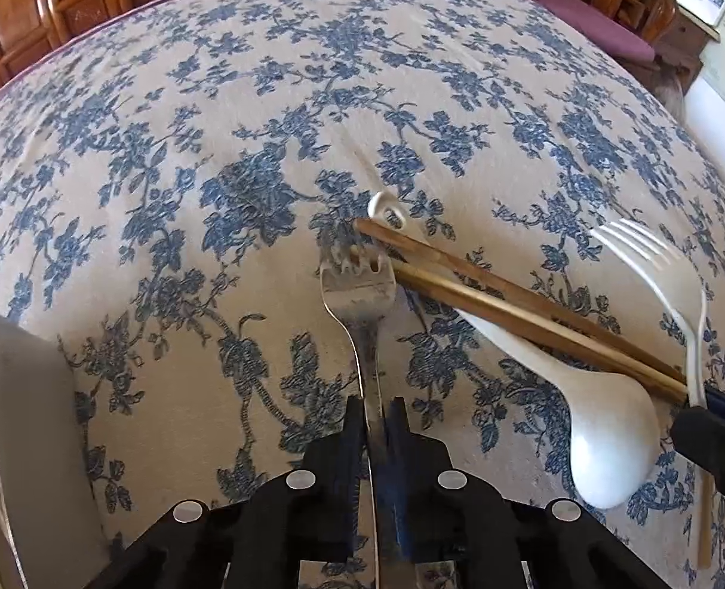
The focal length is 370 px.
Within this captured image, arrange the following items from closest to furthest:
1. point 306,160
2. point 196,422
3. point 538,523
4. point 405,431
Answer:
point 538,523
point 405,431
point 196,422
point 306,160

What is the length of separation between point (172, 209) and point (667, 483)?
281 mm

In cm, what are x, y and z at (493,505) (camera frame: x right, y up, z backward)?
(2.8, -4.5, -6.6)

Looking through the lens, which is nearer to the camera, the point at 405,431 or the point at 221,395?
the point at 405,431

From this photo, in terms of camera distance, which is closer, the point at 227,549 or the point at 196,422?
the point at 227,549

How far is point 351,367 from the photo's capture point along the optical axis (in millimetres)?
135

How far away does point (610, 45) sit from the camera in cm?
59.8

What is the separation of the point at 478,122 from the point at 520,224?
8.1 cm

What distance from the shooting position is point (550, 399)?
13.1 centimetres

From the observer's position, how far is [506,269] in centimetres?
15.6

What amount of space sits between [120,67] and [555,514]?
1.422 ft

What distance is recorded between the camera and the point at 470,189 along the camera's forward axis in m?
0.177

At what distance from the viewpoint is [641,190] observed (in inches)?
7.50

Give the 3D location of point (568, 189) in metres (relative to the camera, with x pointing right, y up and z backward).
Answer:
(0.118, 0.063, -0.183)

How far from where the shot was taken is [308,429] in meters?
0.125

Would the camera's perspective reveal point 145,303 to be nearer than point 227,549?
No

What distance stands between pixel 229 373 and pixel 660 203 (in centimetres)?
27.9

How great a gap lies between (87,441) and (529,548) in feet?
0.542

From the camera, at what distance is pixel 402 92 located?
0.213 meters

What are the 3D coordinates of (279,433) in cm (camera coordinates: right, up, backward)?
(-3.0, -5.0, -12.3)

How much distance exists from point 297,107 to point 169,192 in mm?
91

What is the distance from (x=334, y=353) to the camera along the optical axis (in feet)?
0.452

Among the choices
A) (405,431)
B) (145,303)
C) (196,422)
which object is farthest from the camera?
(145,303)
